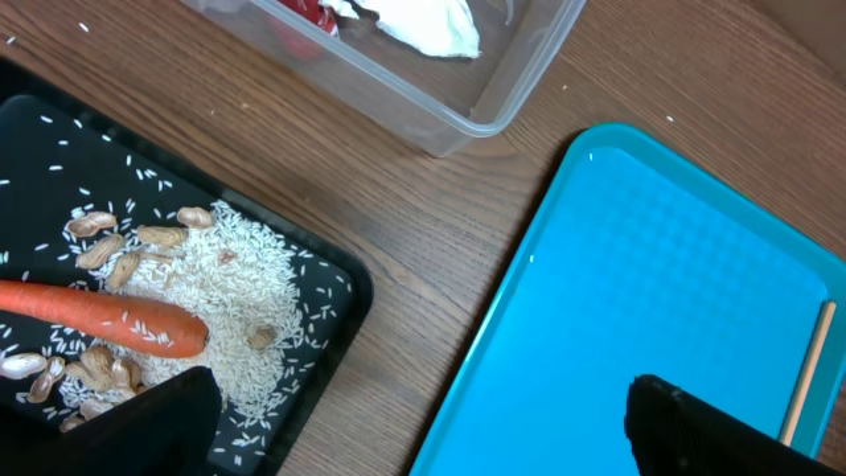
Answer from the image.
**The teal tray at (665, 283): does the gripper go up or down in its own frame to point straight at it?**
down

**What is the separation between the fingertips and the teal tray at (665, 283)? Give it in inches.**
12.7 inches

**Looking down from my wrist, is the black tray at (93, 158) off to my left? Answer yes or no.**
yes

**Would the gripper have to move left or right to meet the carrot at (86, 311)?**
left

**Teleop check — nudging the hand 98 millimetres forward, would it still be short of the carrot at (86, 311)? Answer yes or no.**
yes

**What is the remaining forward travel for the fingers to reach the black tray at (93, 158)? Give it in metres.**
0.197 metres

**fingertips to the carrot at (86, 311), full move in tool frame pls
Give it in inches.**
left 7.9 inches / down 3.0 inches / forward 5.3 inches

